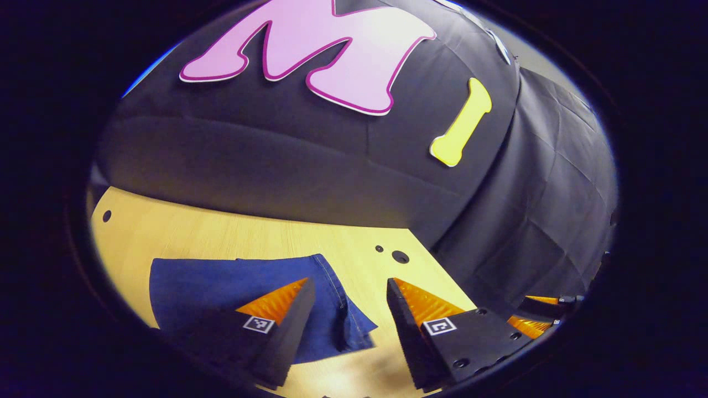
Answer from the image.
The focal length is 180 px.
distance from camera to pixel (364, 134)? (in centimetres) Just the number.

26.8

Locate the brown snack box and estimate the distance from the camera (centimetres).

Not in this picture

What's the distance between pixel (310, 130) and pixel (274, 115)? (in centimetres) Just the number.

6.1

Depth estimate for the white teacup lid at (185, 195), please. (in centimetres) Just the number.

Not in frame

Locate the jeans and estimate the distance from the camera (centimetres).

(222, 282), 17.4 cm

